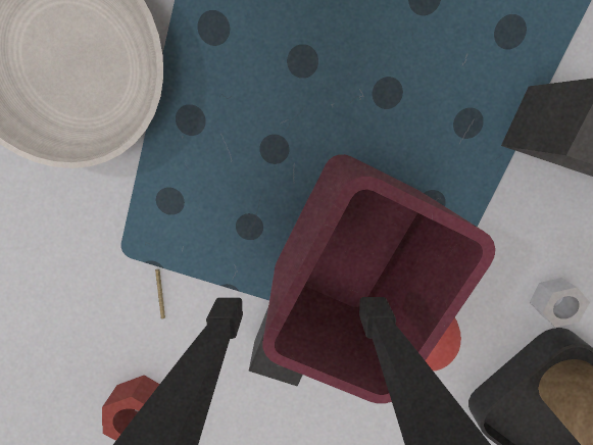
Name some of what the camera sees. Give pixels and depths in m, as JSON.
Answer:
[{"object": "bowl", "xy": [49, 49], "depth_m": 0.185}, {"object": "bin", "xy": [367, 265], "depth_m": 0.222}, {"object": "tray", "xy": [533, 417], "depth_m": 0.259}, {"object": "nut", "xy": [126, 399], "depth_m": 0.235}]

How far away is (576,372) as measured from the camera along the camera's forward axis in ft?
0.77

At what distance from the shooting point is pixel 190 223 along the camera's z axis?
21.8cm

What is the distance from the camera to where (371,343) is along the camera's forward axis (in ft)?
0.64

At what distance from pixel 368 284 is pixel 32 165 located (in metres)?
0.22

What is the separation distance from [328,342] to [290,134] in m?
0.12

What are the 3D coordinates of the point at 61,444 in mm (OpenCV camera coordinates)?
(-179, 169, 274)

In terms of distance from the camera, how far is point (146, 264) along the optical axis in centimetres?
22.9

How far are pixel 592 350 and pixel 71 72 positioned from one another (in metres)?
0.35

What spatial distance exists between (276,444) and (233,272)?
147 millimetres

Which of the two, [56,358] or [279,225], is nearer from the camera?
[279,225]

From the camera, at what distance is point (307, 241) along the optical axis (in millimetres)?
151

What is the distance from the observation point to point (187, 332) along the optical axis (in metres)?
0.24

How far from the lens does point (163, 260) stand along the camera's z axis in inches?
8.87

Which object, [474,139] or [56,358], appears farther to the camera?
[56,358]

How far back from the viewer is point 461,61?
0.19 metres

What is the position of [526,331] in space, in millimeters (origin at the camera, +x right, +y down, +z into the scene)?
(159, 75, 241)
